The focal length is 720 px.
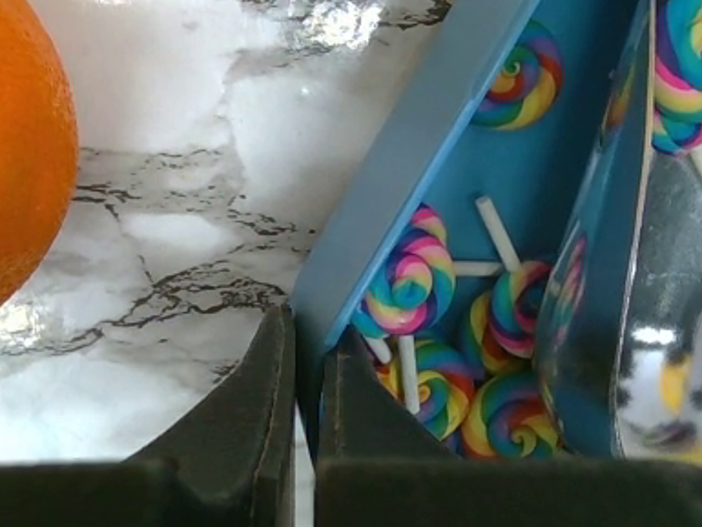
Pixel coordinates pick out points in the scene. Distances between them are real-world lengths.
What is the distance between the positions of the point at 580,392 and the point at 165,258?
92 mm

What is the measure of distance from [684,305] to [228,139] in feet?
0.323

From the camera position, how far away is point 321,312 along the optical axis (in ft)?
0.433

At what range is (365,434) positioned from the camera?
87mm

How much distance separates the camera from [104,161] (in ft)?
0.492

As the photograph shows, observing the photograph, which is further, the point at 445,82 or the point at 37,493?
the point at 445,82

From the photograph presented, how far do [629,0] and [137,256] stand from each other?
4.81 inches

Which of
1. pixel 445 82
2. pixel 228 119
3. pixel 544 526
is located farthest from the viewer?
pixel 228 119

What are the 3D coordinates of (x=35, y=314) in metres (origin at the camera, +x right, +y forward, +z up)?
(-0.069, 0.156, -0.011)

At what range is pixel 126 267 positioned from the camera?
0.157m

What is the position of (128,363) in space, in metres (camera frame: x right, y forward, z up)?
(-0.051, 0.164, -0.023)

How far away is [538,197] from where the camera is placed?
0.164 metres

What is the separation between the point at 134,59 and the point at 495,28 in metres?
0.073

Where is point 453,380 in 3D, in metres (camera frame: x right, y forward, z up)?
(0.023, 0.160, -0.026)

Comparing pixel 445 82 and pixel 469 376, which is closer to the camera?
pixel 445 82

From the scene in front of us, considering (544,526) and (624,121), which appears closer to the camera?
(544,526)

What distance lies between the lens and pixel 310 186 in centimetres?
16.2

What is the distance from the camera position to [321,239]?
15.0cm

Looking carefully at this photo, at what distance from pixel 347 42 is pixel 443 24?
2.3 centimetres

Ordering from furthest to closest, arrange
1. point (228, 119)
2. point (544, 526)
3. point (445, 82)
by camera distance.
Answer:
1. point (228, 119)
2. point (445, 82)
3. point (544, 526)

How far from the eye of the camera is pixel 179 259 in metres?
0.160

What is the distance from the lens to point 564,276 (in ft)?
0.460

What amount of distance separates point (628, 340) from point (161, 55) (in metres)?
0.108
